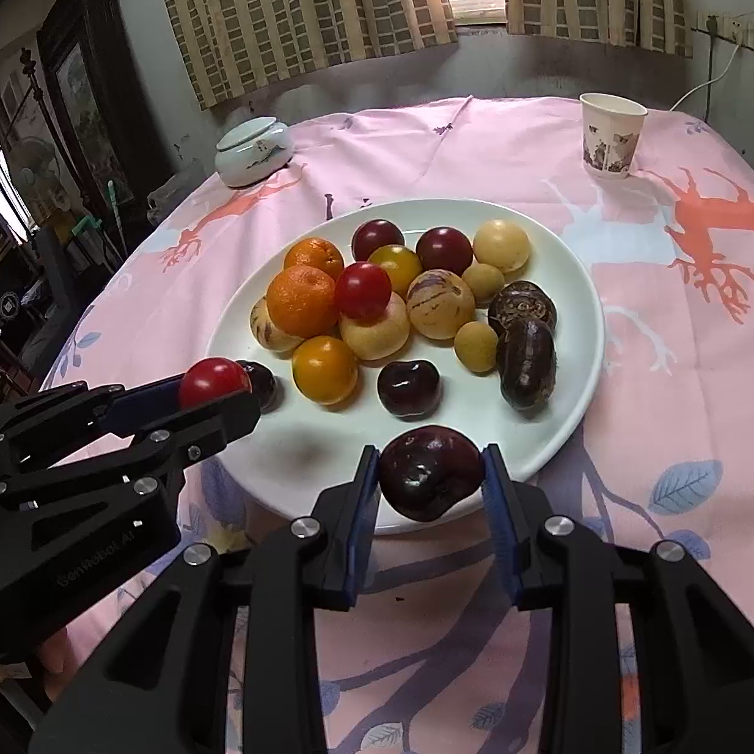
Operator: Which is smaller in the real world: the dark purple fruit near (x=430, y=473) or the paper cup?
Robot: the dark purple fruit
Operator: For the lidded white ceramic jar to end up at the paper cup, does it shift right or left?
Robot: right
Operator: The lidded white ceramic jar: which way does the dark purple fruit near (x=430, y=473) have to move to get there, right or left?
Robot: left
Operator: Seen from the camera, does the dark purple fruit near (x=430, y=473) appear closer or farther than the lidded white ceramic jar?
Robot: closer
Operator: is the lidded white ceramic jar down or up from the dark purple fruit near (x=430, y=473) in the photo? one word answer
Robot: up
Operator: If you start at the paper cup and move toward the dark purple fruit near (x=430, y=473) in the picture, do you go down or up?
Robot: down
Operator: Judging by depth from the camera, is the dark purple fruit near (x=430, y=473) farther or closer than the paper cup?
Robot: closer
